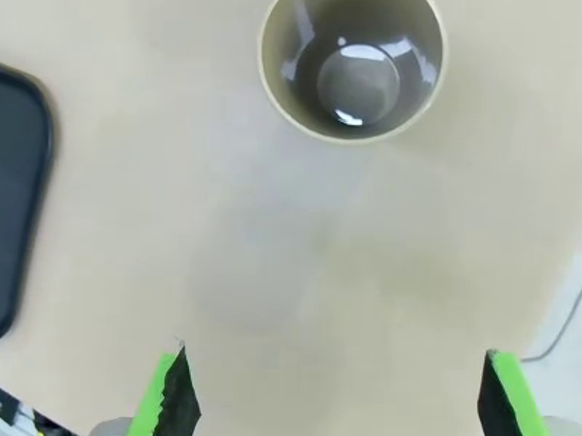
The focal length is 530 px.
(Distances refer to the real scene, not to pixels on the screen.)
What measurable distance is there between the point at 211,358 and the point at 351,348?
0.388 ft

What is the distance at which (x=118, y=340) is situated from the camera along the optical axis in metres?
0.445

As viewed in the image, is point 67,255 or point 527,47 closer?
point 527,47

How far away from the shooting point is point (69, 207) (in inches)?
17.07

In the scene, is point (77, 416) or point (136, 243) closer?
point (136, 243)

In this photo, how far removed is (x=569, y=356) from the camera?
132.8cm

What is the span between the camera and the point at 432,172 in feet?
1.262

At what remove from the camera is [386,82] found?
1.241 ft

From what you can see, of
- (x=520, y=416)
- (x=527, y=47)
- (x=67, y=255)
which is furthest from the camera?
(x=67, y=255)

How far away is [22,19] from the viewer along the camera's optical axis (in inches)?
16.38

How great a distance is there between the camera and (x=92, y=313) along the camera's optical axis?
1.461 feet

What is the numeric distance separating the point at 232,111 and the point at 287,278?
0.450 feet

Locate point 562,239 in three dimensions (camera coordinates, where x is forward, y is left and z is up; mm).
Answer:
(376, -212, -17)

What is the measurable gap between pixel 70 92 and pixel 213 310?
0.727 ft

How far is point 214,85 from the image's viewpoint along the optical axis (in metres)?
0.399

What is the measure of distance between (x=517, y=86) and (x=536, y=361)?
1221mm

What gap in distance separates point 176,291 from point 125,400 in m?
0.125

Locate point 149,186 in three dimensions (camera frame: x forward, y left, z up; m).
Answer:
(0.420, 0.116, 0.025)

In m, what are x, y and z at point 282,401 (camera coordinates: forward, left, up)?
(0.431, 0.008, -0.156)

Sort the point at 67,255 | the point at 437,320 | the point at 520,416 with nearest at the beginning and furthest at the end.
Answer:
the point at 520,416 < the point at 437,320 < the point at 67,255

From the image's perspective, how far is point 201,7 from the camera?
39.2cm

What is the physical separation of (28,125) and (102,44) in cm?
9.9

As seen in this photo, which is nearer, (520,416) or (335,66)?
(520,416)
